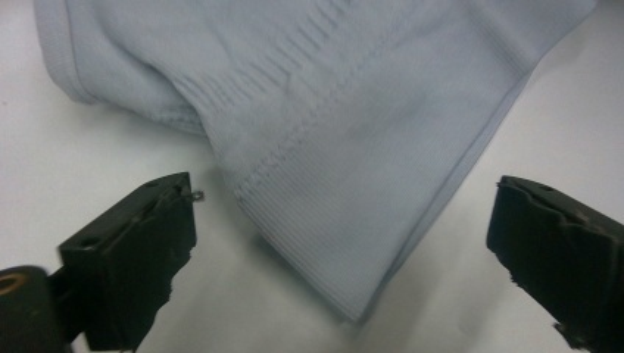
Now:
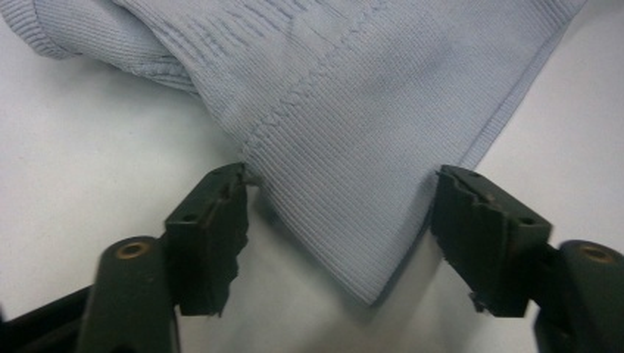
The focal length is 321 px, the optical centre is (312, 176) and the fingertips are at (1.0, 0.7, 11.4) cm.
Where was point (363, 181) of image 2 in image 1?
[348, 213]
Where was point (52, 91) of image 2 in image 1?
[79, 130]
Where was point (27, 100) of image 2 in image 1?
[58, 136]
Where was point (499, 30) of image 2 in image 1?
[469, 81]
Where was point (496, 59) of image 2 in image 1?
[467, 105]
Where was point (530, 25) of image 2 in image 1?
[496, 76]
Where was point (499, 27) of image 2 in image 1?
[469, 78]
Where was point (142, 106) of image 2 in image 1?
[155, 145]
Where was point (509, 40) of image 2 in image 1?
[478, 89]
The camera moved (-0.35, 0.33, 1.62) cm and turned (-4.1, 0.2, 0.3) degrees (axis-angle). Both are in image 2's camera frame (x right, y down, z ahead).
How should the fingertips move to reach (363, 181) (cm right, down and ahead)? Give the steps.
In image 1: (348, 213)
Lens distortion: small
Corrected for the turn = (348, 213) rotated by (4.1, -0.2, -0.3) degrees = (347, 190)
Shift in x = 347 - 363 = -16 px
Pixels from centre = 347 - 312 = 35 px
Depth = (focal length · move right - pixels from centre · move ahead) / shift = (321 · (-0.35) - 35 · 1.62) / (-16) = (-112.35 - 56.7) / (-16) = -169.05 / (-16) = 10.6 cm
Right of the camera = (x - centre x) · depth / focal length = (363 - 312) · 10.6 / 321 = 1.7 cm
Down from the camera = (y - centre y) · depth / focal length = (181 - 176) · 10.6 / 321 = 0.2 cm
Offset = (right, down, depth) - fingertips = (1.7, 0.2, 10.6) - (1.0, 0.7, 11.4) = (0.7, -0.5, -0.8) cm
Would closing now pinch that exact spot? yes
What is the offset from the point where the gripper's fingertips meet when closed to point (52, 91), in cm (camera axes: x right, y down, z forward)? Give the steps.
In image 1: (79, 130)
Lens distortion: small
Corrected for the turn = (79, 130) rotated by (4.1, -0.2, -0.3) degrees = (74, 107)
Shift in x = 74 - 52 = 22 px
Pixels from centre = 74 - 312 = -238 px
Depth = (focal length · move right - pixels from centre · move ahead) / shift = (321 · (-0.35) - (-238) · 1.62) / 22 = (-112.35 - (-385.56)) / 22 = 273.21 / 22 = 12.4 cm
Right of the camera ≈ -10.2 cm
Down from the camera ≈ -3.4 cm
Offset = (right, down, depth) - fingertips = (-10.2, -3.4, 12.4) - (1.0, 0.7, 11.4) = (-11.2, -4.1, 1.0) cm
Would closing now pinch that exact spot? no
